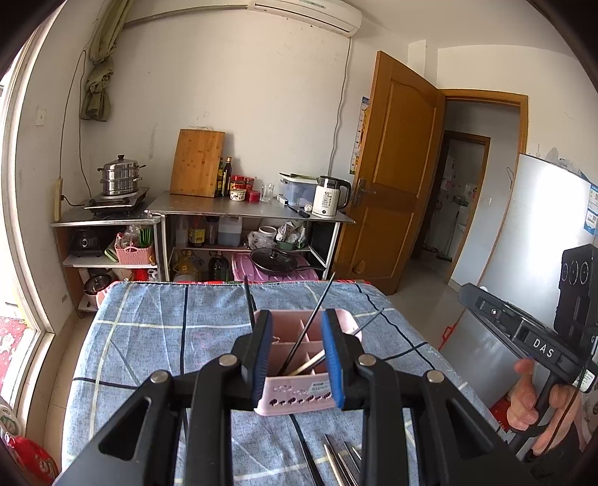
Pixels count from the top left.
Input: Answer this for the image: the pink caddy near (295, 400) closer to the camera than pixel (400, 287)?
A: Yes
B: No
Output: A: Yes
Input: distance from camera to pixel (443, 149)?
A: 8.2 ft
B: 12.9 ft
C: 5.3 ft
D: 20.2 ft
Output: A: 8.2 ft
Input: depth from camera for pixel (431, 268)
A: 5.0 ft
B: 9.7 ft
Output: B: 9.7 ft
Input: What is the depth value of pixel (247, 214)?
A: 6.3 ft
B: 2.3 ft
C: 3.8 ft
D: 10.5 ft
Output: C: 3.8 ft
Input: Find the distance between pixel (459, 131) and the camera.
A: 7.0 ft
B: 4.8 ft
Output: A: 7.0 ft
